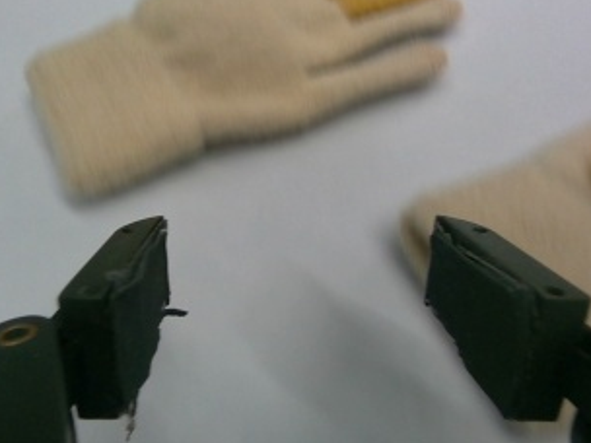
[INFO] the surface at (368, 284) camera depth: 14cm
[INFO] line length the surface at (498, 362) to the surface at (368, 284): 7cm
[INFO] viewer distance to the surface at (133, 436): 11cm
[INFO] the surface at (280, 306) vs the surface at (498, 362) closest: The surface at (498, 362)
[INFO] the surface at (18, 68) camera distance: 19cm
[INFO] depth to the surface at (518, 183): 14cm
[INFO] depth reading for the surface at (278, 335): 13cm
